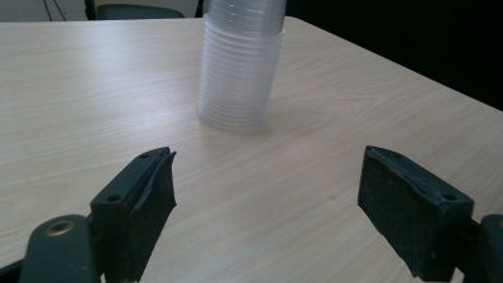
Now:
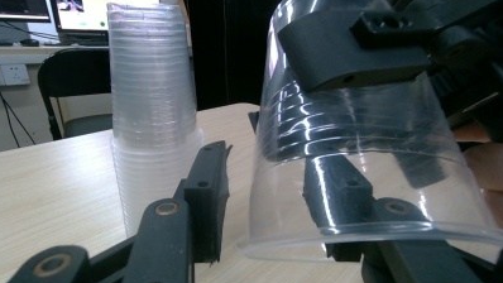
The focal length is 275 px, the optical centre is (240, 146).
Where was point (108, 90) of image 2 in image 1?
out of view
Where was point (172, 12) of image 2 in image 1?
out of view
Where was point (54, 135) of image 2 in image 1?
[89, 17]
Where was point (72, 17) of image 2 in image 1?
out of view
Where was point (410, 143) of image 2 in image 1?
moved
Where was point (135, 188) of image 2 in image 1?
[216, 68]
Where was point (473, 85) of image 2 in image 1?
out of view
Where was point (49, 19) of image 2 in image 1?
out of view
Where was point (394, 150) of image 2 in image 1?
moved
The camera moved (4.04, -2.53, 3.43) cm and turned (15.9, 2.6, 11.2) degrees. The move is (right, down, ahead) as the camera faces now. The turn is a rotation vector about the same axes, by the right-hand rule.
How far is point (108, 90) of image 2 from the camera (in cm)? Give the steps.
Same point in image 1: out of view, so can't triangulate
Depth: about 103.6 cm
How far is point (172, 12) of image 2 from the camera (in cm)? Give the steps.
Same point in image 1: out of view, so can't triangulate
Depth: about 17.7 cm
